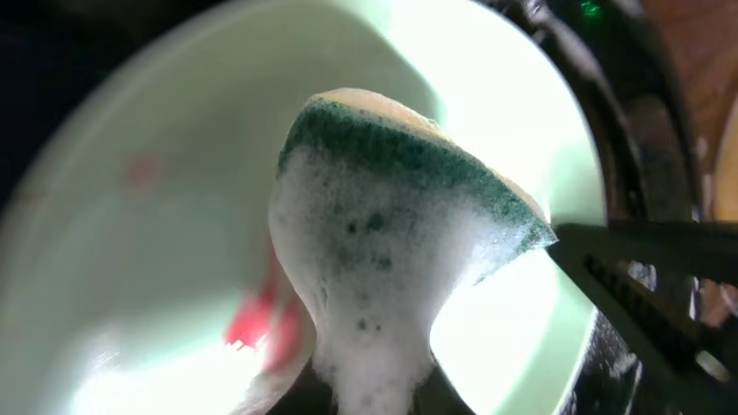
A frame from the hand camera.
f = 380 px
So how far away from us is the sudsy green-backed sponge at column 392, row 219 in this picture? 0.074 m
For the log: distance between point column 36, row 336 and the sudsy green-backed sponge at column 392, row 219? 0.087 m
How far is point column 60, row 102 to point column 230, row 119? 0.036 m
